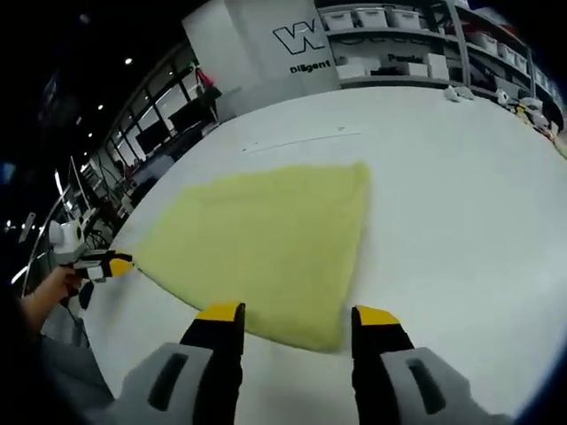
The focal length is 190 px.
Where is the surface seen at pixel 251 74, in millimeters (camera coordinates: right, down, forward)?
(-538, -1847, 1766)

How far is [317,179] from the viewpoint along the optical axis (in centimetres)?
23.2

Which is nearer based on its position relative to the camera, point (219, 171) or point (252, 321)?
point (252, 321)

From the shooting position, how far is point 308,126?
1.346 feet

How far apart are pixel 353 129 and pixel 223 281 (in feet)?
1.134

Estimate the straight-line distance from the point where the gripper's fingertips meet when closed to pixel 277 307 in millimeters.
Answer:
31

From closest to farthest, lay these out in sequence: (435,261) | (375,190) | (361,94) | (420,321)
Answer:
(420,321)
(435,261)
(375,190)
(361,94)

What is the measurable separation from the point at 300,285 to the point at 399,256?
8.6 cm

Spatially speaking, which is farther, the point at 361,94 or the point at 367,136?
the point at 361,94

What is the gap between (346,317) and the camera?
118 millimetres

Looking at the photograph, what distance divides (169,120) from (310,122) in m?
4.087

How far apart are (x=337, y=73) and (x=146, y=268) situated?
1.998 metres

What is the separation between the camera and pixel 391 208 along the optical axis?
17.2 centimetres

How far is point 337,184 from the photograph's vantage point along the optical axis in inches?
8.38

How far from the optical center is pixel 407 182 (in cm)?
18.8

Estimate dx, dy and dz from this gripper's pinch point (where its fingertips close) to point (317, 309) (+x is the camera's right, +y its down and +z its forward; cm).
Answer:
(0.7, 1.1, 0.2)

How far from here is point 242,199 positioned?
10.15 inches

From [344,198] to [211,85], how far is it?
2.659 metres

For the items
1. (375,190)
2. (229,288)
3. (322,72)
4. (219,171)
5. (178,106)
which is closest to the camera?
(229,288)

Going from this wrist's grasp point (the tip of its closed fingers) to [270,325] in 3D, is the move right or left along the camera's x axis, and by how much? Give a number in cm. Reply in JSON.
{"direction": "left", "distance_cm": 3.0}

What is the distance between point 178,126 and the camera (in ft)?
9.079

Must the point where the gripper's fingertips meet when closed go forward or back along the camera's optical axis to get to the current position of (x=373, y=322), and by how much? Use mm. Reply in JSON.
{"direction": "back", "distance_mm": 47}

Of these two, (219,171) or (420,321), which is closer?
(420,321)

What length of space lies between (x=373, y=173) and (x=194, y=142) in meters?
2.383

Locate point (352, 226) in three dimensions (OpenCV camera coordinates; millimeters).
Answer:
(53, 4, 166)

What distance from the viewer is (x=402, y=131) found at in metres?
0.277

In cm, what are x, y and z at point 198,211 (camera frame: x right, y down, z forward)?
(-15.9, -1.7, 28.1)
